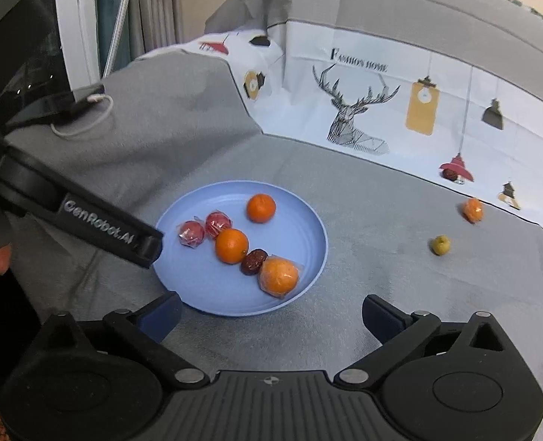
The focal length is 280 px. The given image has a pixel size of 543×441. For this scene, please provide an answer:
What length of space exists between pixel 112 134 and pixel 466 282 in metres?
0.469

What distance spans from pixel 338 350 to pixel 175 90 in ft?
1.264

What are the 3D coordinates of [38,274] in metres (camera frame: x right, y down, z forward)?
(-0.228, 0.051, 0.198)

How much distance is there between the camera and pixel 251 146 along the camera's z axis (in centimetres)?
49.3

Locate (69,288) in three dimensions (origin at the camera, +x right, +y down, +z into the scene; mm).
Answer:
(-216, 71, 234)

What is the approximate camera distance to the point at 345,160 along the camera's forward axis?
483mm

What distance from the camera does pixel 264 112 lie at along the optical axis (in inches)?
21.54

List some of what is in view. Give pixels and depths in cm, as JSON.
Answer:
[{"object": "dark date", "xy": [449, 174], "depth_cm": 45.4}, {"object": "small green fruit", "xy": [440, 245], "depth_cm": 32.5}, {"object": "blue plate", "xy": [200, 297], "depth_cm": 27.2}]

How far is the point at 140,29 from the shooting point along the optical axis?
2.193 ft

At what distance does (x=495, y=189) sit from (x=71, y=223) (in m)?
0.652

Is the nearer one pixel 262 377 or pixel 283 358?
pixel 262 377

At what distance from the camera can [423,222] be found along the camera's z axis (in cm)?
37.4

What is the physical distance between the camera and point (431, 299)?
0.277 meters

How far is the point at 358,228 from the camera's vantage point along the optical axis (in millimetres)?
362

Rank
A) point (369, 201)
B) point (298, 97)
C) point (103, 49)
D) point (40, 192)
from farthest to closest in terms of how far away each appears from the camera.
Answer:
1. point (103, 49)
2. point (298, 97)
3. point (369, 201)
4. point (40, 192)

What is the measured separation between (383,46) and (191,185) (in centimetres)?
49.7

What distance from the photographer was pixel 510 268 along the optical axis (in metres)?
0.305

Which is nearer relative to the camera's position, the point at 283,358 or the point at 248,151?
the point at 283,358
